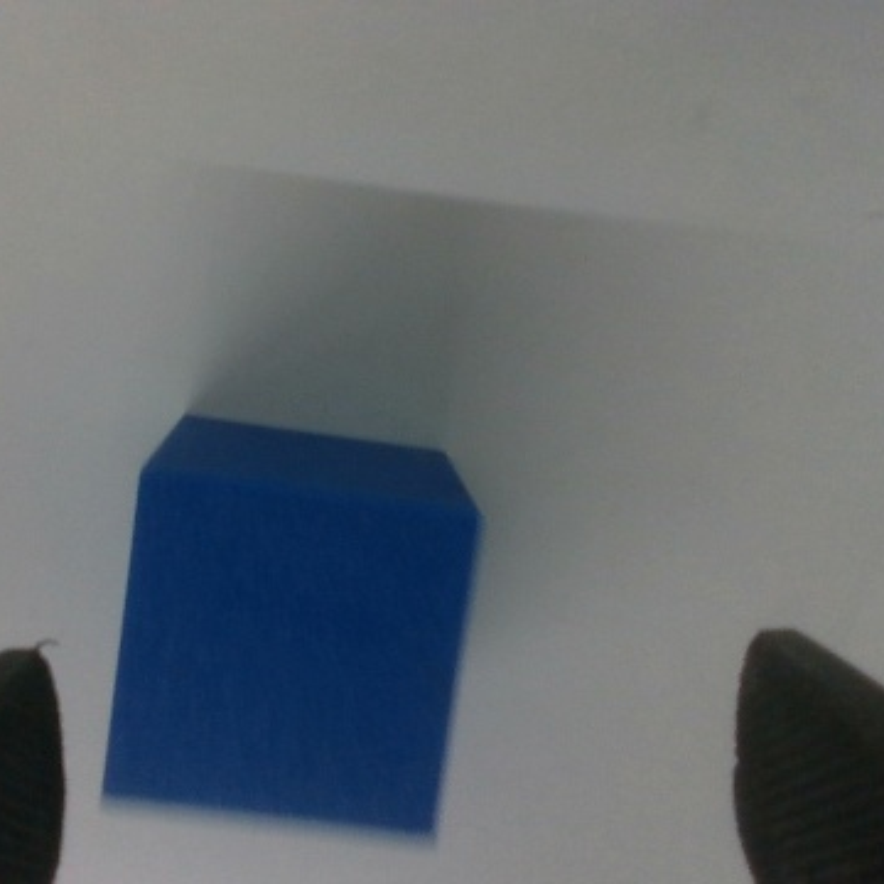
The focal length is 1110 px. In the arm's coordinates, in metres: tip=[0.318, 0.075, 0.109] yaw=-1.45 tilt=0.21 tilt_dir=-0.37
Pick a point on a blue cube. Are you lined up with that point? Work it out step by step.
Blue cube: at (298, 624)
Where the gripper would land: (353, 593)
Error right in the image ~ -0.009 m
Error up in the image ~ -0.004 m
Image right, in the arm's axes = (cos(yaw), sin(yaw)) = (cos(-1.45), sin(-1.45)) = (0.121, -0.993)
Image up, in the arm's axes = (-sin(yaw), cos(yaw)) = (0.993, 0.121)
Move = error right * image right + error up * image up = -0.009 * (0.121, -0.993) + (-0.004) * (0.993, 0.121) = (-0.005, 0.008) m
New position = tip + move = (0.318, 0.075) + (-0.005, 0.008) = (0.313, 0.083) m
Length of the move = sqrt((-0.005)**2 + 0.008**2) = 0.009 m
Lined up (within 0.02 m)? 0.009 < 0.02, so yes
